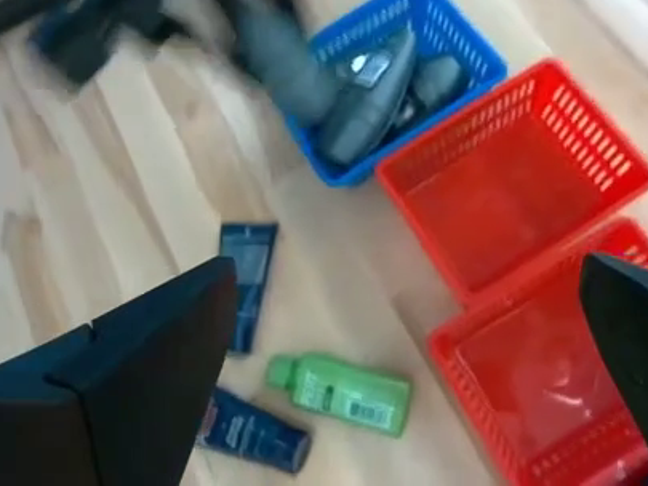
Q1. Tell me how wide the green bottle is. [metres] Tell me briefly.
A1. Probably around 0.034 m.

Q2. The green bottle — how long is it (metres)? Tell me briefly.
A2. That's around 0.100 m.

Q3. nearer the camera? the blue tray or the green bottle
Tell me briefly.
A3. The green bottle is closer to the camera.

